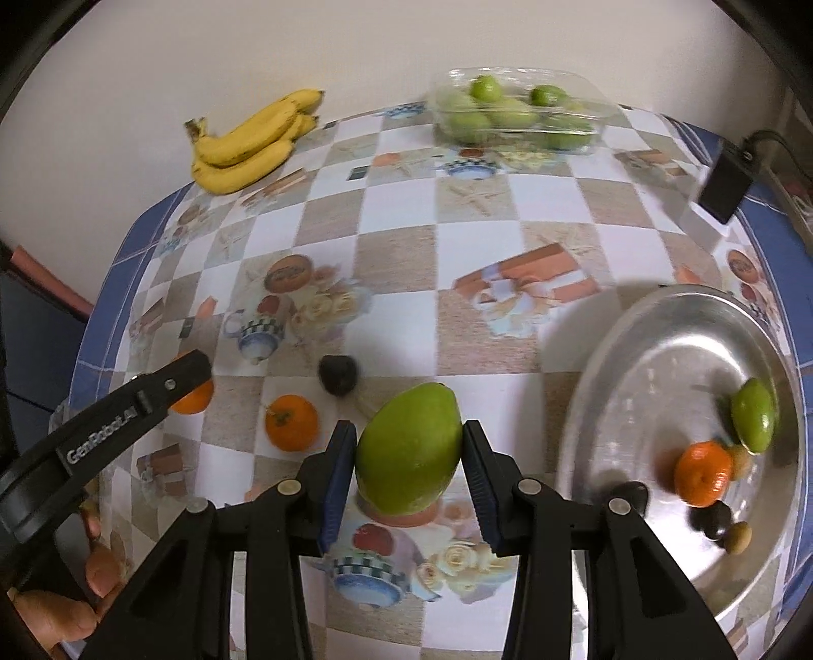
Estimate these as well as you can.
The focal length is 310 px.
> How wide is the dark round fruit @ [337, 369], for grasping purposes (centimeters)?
I'd say 2.5 cm.
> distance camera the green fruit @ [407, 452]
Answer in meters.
About 0.099 m from the camera.
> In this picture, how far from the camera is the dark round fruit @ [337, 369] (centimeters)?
It's 18.8 cm away.
